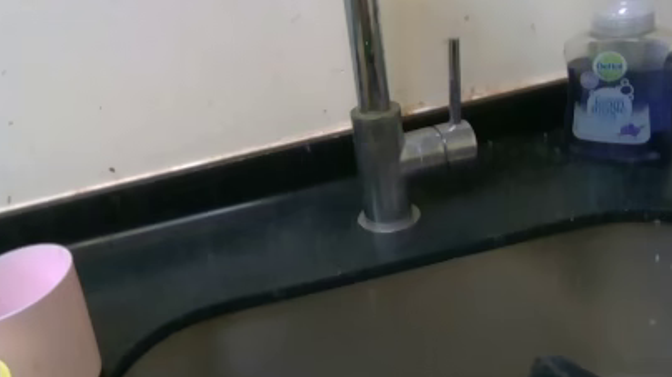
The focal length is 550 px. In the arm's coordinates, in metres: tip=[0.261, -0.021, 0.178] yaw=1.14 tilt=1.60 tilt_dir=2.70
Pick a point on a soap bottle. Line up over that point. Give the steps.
Soap bottle: pixel (622, 87)
Going straight down, the gripper lands: below the picture
Offset right in the picture ≈ 0.241 m
Offset up in the picture ≈ 0.313 m
Picture right, in the arm's axes = (cos(yaw), sin(yaw)) = (cos(1.14), sin(1.14)) = (0.418, 0.909)
Picture up, in the arm's axes = (-sin(yaw), cos(yaw)) = (-0.909, 0.418)
Move = offset right · picture right + offset up · picture up = 0.241 · (0.418, 0.909) + 0.313 · (-0.909, 0.418) = (-0.184, 0.350) m
Target = tip + move = (0.261, -0.021) + (-0.184, 0.350) = (0.077, 0.329) m
Distance to move = √((-0.184)² + 0.350²) = 0.395 m
Lined up to begin with (within 0.02 m)? 0.395 ≥ 0.02, so no
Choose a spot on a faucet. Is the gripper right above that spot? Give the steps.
Faucet: pixel (370, 60)
Going straight down, the gripper lands: below the picture
Offset right in the picture ≈ 0.062 m
Offset up in the picture ≈ 0.280 m
Picture right, in the arm's axes = (cos(yaw), sin(yaw)) = (cos(1.14), sin(1.14)) = (0.418, 0.909)
Picture up, in the arm's axes = (-sin(yaw), cos(yaw)) = (-0.909, 0.418)
Move = offset right · picture right + offset up · picture up = 0.062 · (0.418, 0.909) + 0.280 · (-0.909, 0.418) = (-0.229, 0.173) m
Target = tip + move = (0.261, -0.021) + (-0.229, 0.173) = (0.032, 0.152) m
Distance to move = √((-0.229)² + 0.173²) = 0.287 m
Lined up (within 0.02 m)? 0.287 ≥ 0.02, so no
